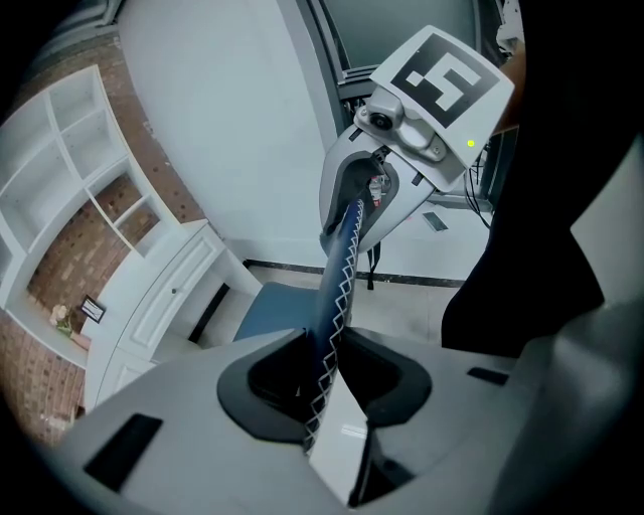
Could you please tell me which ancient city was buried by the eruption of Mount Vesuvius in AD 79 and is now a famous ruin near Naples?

Pompeii

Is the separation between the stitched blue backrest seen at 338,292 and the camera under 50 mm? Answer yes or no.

no

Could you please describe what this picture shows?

A wide-angle view from a gripper shows a blue item with white zigzag stitching between its jaws, another grey device with a black-and-white marker, a person in dark clothing, and a white shelving unit against a brick-patterned wall.

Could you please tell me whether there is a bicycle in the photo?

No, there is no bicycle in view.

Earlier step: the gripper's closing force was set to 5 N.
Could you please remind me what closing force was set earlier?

The closing force was set to 5 N.

